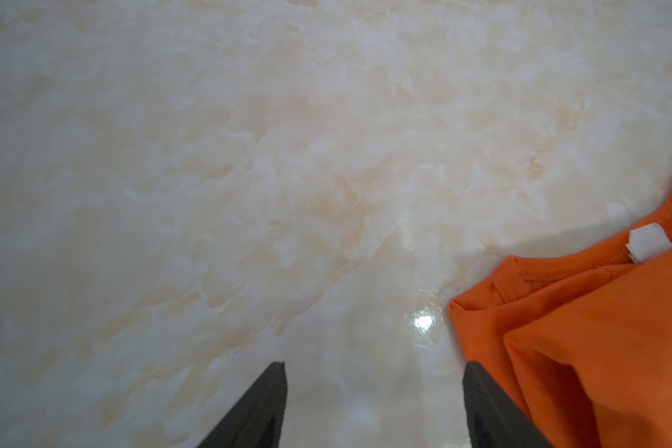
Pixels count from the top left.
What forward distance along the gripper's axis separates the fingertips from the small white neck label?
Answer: 7.6 cm.
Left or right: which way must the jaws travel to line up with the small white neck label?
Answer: Right.
